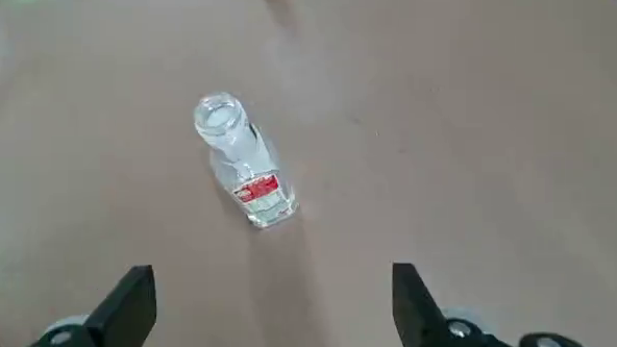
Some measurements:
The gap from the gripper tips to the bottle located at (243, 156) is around 203 millimetres.
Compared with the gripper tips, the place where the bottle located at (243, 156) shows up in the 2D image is higher.
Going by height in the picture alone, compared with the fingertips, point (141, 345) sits lower.
